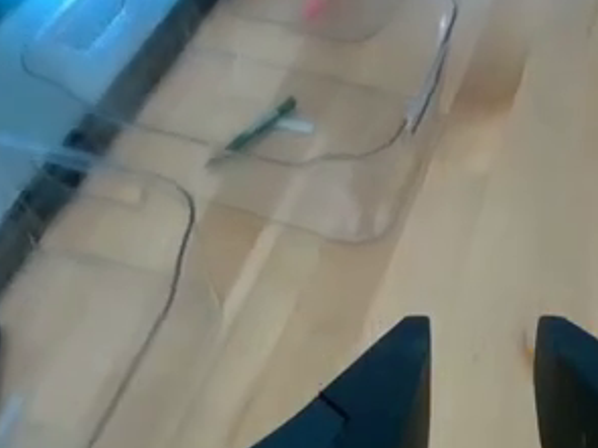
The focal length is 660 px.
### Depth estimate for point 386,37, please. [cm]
approx. 58.2 centimeters

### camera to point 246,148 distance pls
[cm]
approx. 52.6 centimeters

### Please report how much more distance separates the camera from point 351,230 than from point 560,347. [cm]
approx. 38.0 centimeters

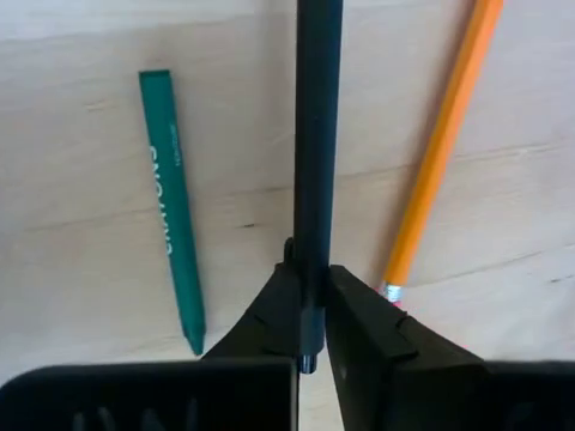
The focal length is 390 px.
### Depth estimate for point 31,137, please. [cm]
approx. 9.4 centimeters

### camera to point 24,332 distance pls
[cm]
approx. 11.2 centimeters

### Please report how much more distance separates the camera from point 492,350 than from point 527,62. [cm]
approx. 4.6 centimeters

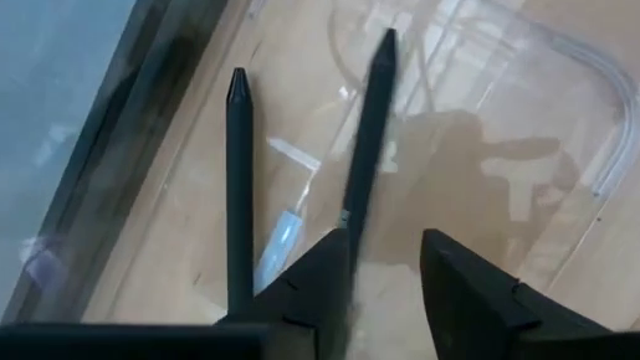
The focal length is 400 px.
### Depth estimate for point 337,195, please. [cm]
approx. 15.2 centimeters

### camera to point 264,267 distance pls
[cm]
approx. 16.0 centimeters

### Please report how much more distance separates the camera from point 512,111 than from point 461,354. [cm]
approx. 5.9 centimeters

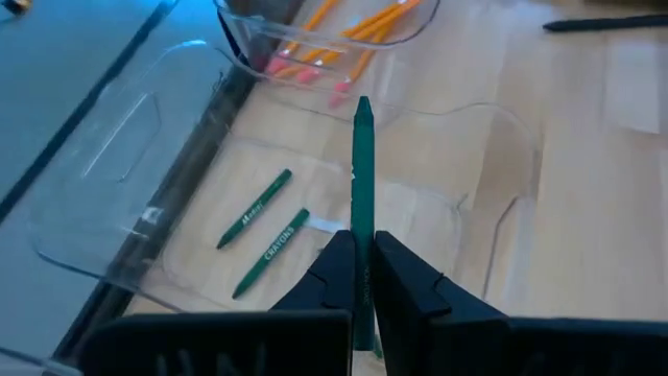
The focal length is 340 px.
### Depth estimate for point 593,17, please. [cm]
approx. 36.4 centimeters

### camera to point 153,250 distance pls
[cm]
approx. 28.2 centimeters

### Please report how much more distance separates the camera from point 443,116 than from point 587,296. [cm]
approx. 7.8 centimeters

